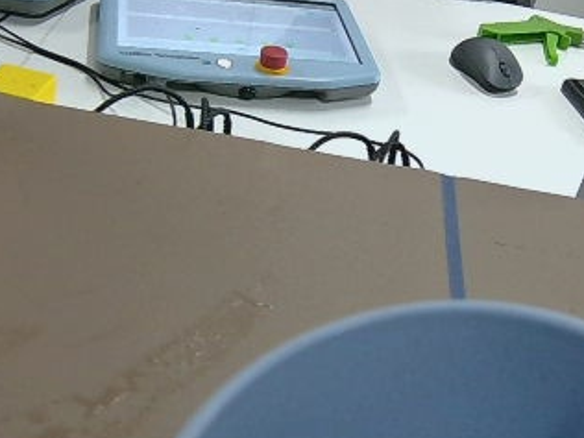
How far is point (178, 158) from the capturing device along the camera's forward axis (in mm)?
606

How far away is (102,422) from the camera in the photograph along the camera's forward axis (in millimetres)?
419

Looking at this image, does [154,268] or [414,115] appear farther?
[414,115]

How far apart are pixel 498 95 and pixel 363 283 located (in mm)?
543

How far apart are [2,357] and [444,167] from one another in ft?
1.691

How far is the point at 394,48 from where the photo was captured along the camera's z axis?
1.055 m

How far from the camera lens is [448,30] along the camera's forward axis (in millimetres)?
1134

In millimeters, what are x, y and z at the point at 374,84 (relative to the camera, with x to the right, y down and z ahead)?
(89, -146, 915)

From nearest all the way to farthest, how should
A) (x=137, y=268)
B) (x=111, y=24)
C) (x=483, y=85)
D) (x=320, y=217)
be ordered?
(x=137, y=268) < (x=320, y=217) < (x=111, y=24) < (x=483, y=85)

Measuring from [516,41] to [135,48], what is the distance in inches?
21.05

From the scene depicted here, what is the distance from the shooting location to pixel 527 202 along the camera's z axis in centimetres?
63.0

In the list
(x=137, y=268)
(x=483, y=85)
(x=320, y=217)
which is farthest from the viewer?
(x=483, y=85)

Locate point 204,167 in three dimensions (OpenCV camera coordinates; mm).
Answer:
(-60, -36, 601)

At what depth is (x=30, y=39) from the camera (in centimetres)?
91.9

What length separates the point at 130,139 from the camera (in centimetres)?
61.3

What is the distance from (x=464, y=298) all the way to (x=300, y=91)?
0.426m

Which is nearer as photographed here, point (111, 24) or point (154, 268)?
point (154, 268)

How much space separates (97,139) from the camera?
1.990 feet

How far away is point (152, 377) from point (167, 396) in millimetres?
14

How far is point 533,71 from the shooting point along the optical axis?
107.3 cm

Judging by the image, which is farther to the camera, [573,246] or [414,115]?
[414,115]

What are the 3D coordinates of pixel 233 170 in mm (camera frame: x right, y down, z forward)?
(-40, -34, 604)

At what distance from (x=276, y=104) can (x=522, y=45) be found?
1.393ft
